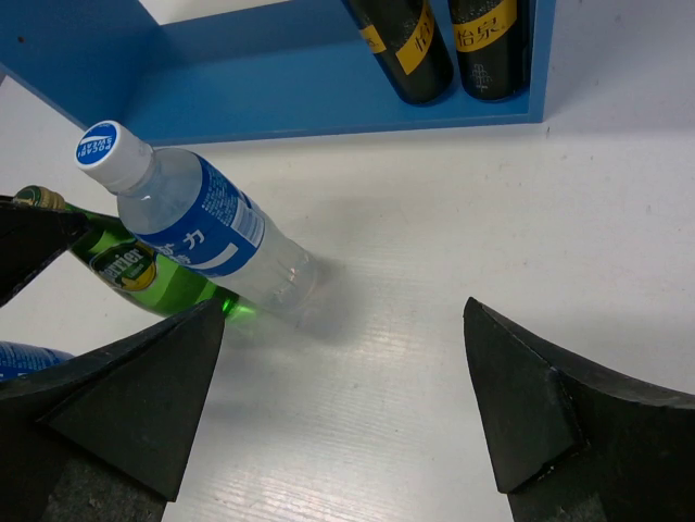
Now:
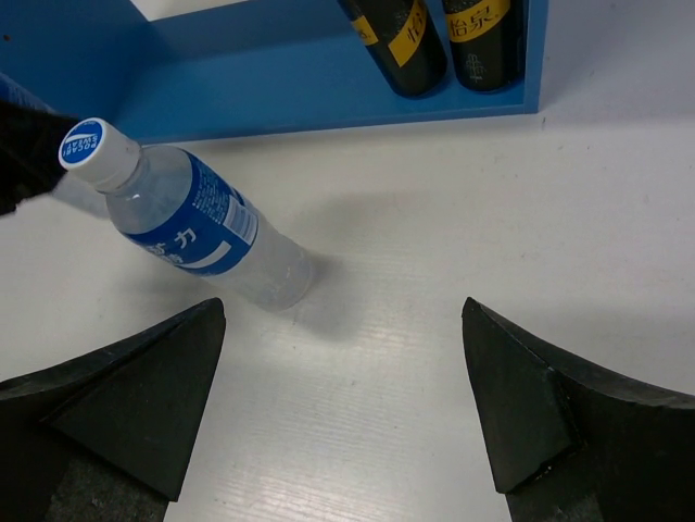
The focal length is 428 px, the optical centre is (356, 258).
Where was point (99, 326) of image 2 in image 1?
[104, 325]
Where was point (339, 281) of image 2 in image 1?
[343, 284]
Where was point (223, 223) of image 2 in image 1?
[230, 225]
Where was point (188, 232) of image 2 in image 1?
[196, 233]
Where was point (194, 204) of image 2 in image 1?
[204, 207]
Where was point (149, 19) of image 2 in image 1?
[160, 22]
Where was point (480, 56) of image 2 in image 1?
[486, 65]
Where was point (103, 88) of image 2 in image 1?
[114, 91]
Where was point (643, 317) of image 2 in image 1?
[644, 325]
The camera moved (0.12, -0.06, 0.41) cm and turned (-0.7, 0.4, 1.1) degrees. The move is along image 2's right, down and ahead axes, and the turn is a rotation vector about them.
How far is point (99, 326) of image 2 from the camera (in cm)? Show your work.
Match in image 1: (104, 325)
Lens distortion: small
Without the rotation = (104, 325) rotated by (0.7, -0.4, -1.1) degrees = (102, 325)
Disparity in x = 102 - 99 = 3 px, too small to triangulate
Estimated depth: about 43.1 cm
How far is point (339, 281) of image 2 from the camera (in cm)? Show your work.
Match in image 1: (343, 284)
Lens distortion: small
Without the rotation = (343, 284) rotated by (0.7, -0.4, -1.1) degrees = (340, 279)
Disparity in y = 279 - 281 = -2 px, too small to triangulate
Estimated depth: about 36.7 cm
